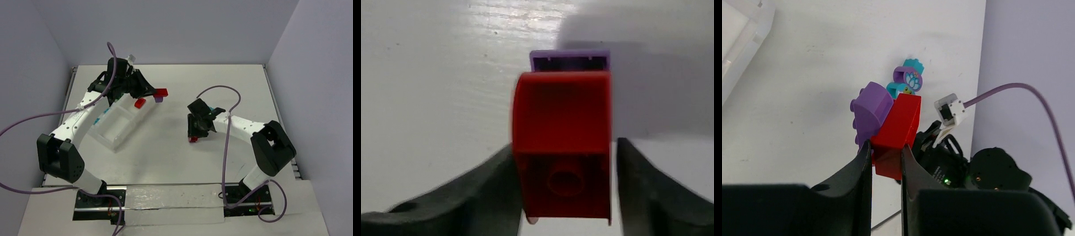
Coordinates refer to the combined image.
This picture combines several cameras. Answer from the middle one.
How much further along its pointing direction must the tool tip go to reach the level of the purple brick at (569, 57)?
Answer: Around 3.1 centimeters.
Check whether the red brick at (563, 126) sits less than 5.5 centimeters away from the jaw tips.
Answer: Yes.
